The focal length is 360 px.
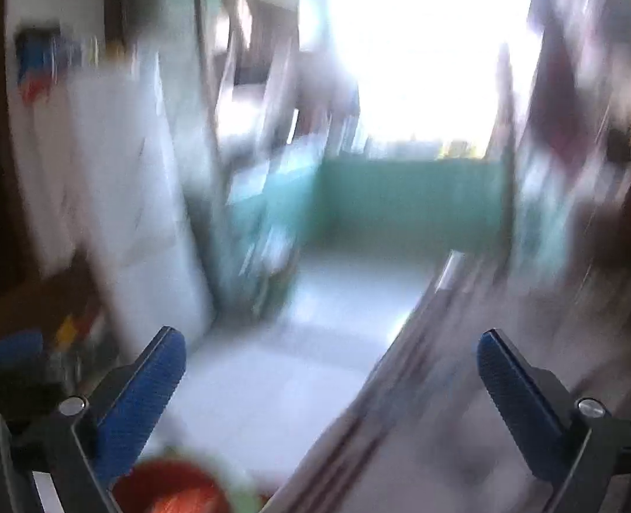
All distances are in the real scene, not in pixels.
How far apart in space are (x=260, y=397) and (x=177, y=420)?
0.379 metres

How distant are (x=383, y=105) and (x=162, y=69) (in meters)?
1.786

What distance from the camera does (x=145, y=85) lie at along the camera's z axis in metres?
1.340

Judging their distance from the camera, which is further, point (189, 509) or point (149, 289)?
point (149, 289)

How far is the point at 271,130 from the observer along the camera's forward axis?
8.777 ft

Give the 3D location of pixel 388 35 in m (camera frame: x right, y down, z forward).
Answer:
(0.544, -1.687, 2.340)

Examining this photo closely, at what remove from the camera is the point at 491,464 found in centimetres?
29.8

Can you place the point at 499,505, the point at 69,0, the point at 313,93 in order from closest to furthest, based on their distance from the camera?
the point at 499,505 < the point at 69,0 < the point at 313,93

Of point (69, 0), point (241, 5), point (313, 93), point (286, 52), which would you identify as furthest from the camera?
point (313, 93)

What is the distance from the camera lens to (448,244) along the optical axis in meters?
2.604

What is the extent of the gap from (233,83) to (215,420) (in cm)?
212.7

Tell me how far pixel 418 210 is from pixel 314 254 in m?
0.866

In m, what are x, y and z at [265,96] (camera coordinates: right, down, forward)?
(-0.400, -1.238, 2.596)

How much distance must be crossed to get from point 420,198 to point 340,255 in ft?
2.441

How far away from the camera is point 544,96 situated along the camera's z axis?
0.774 meters

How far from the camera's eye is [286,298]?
207.4 cm

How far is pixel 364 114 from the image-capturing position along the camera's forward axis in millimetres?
2791

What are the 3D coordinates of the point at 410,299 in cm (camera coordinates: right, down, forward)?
(54.7, 25.4, 201.7)

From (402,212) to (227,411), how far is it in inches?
76.54

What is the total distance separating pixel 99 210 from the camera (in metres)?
1.267

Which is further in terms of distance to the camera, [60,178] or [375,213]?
[375,213]

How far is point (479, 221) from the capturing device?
7.906 ft

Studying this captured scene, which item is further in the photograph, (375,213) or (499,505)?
(375,213)
